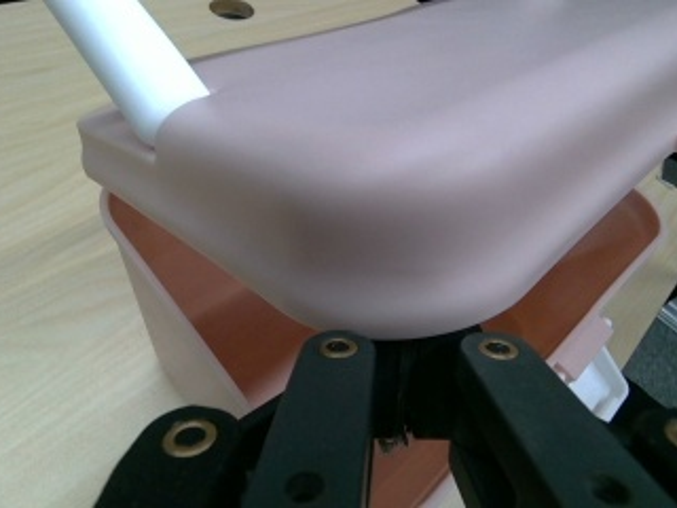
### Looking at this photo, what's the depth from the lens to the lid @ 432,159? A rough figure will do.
3 inches

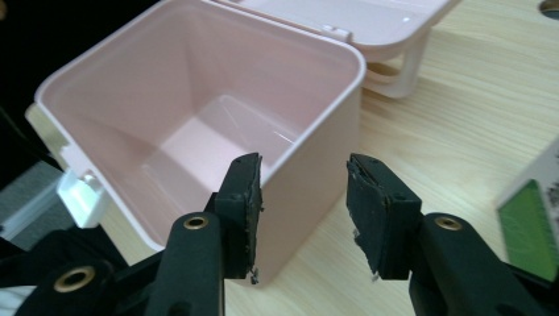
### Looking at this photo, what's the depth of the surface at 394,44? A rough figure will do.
8 inches

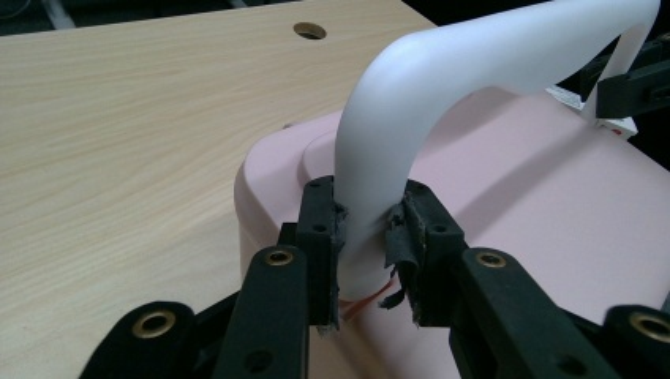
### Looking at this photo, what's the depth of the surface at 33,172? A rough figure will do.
11 inches

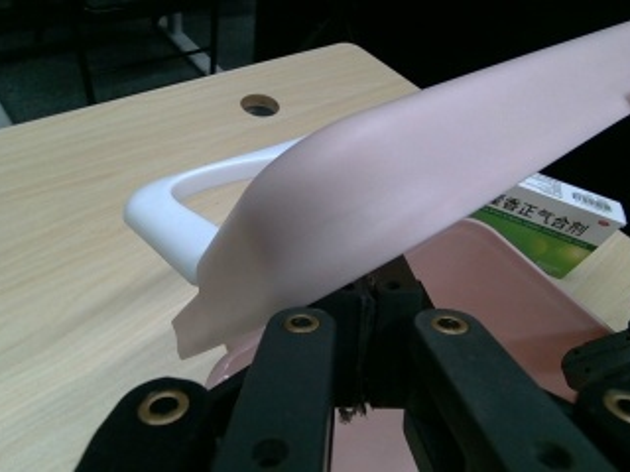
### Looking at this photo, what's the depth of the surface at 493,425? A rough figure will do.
2 inches

